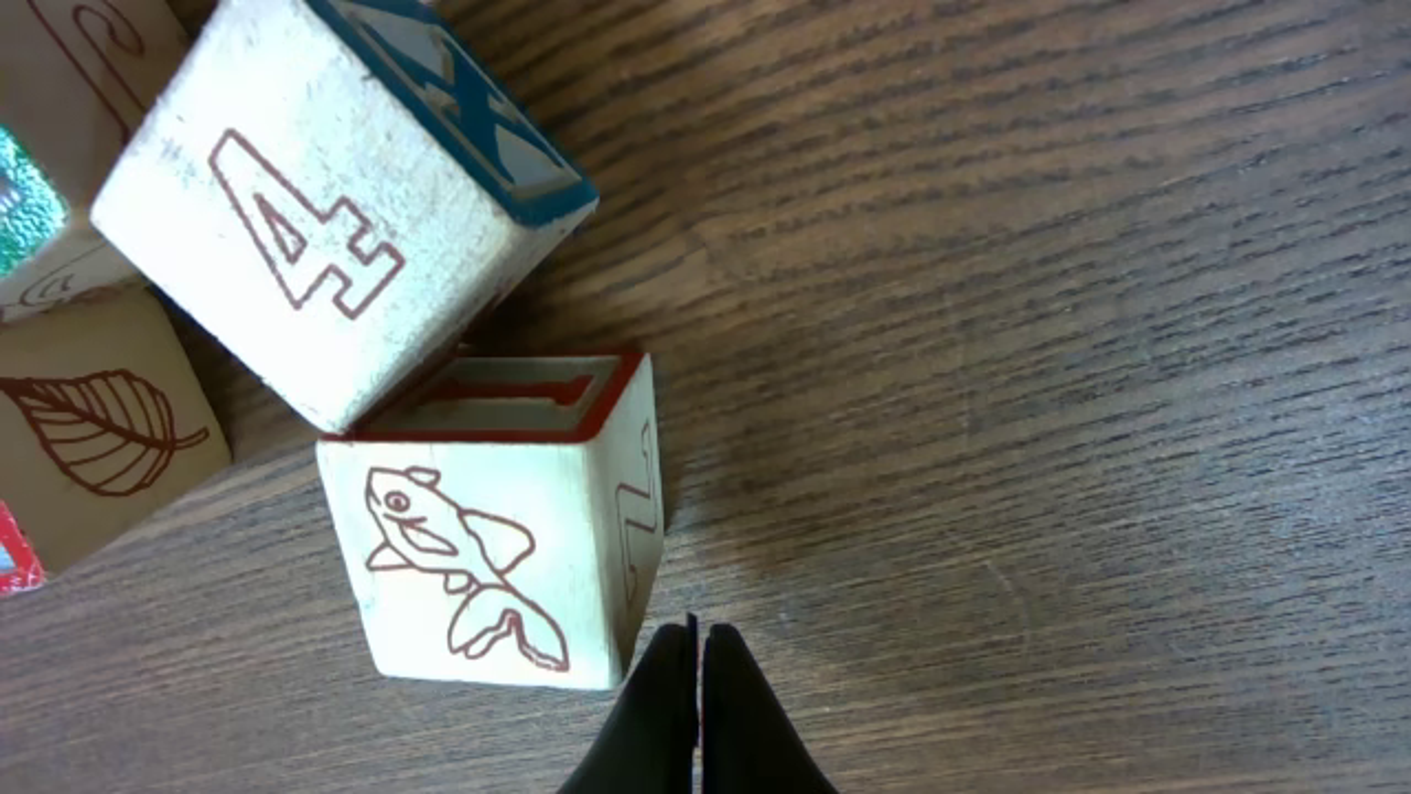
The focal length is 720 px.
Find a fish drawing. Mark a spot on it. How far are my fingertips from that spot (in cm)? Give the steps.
Where the fingertips would meet: at (697, 658), depth: about 9.5 cm
Fish drawing: at (453, 541), depth: about 7.3 cm
Forward = object depth - fingertip depth = 7.3 - 9.5 = -2.2 cm
Right of the fingertips: about -2.5 cm
Down from the fingertips: about -2.0 cm
Total distance = sqrt(forward^2 + right^2 + down^2) = sqrt((-2.2)^2 + (-2.5)^2 + (-2.0)^2) = 3.9 cm
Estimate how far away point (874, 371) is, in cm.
9.2
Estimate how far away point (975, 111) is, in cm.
7.9
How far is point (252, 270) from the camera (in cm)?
6.4
